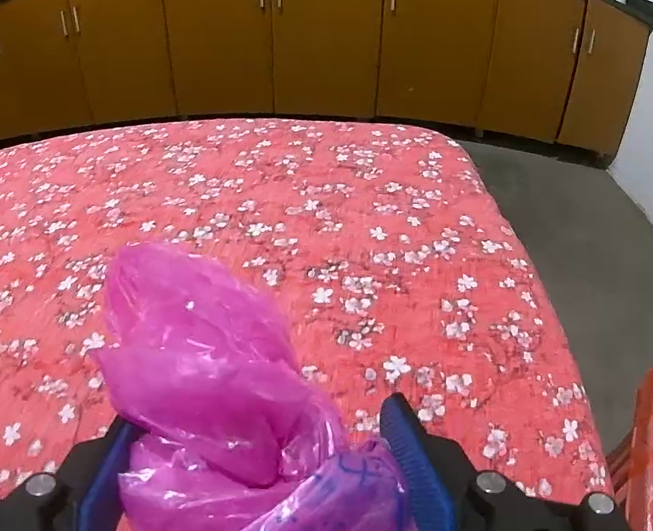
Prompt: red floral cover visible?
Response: Yes.

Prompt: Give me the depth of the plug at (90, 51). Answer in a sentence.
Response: I can't answer that: there isn't a plug in the photo.

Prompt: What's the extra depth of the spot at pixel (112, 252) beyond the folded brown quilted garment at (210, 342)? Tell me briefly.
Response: I can't see the folded brown quilted garment here.

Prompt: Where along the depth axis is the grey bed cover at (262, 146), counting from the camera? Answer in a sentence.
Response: This image doesn't seem to have a grey bed cover in it.

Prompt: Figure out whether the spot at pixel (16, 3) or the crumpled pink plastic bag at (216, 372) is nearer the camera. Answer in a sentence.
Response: Comparing how far the crumpled pink plastic bag at (216, 372) and the spot at pixel (16, 3) are from the camera, the nearer is the crumpled pink plastic bag at (216, 372).

